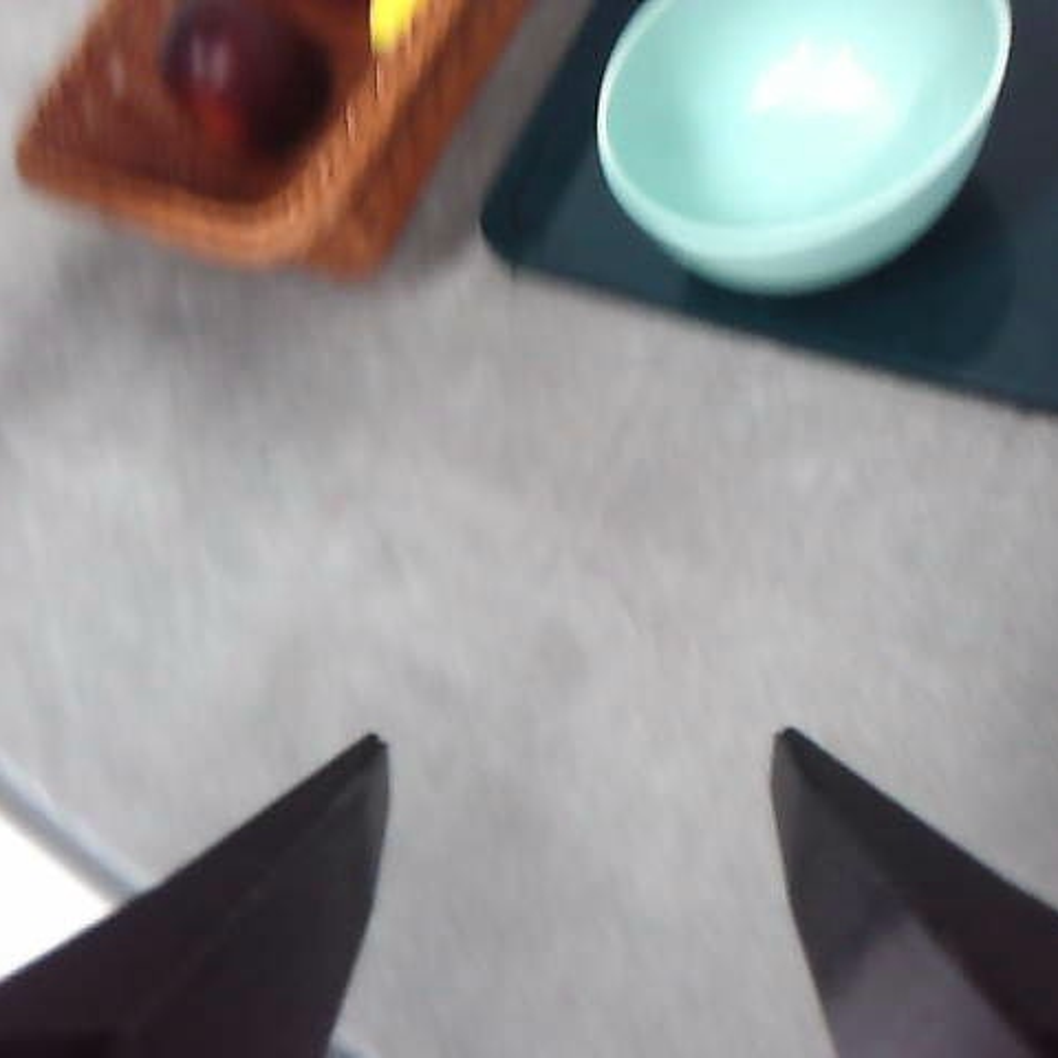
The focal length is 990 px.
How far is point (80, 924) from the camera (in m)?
0.356
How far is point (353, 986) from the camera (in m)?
0.307
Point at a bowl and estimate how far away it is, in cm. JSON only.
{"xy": [801, 133], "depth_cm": 35.3}
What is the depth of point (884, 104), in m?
0.340
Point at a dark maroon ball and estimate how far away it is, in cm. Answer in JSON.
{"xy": [239, 62], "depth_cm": 41.0}
